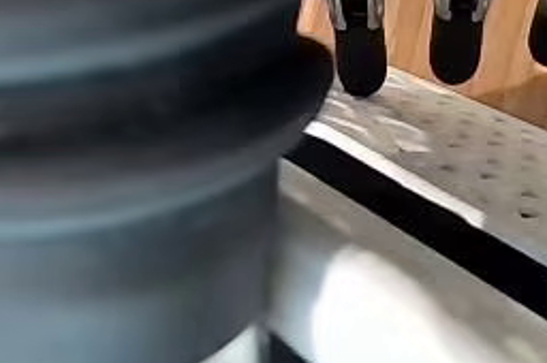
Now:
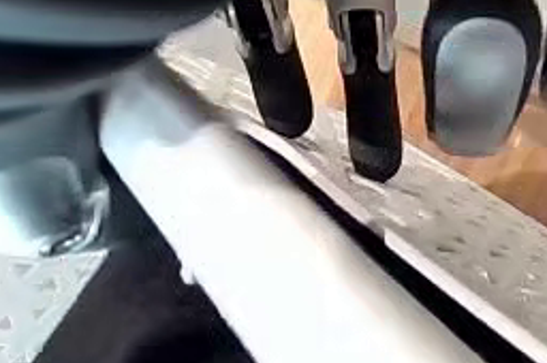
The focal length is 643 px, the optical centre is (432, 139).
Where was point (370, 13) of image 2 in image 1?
moved
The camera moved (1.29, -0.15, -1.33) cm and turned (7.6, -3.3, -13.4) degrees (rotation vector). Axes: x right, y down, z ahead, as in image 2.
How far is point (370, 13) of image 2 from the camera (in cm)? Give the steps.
In image 1: it moved, so can't triangulate
Depth by eye ~ 12.7 cm
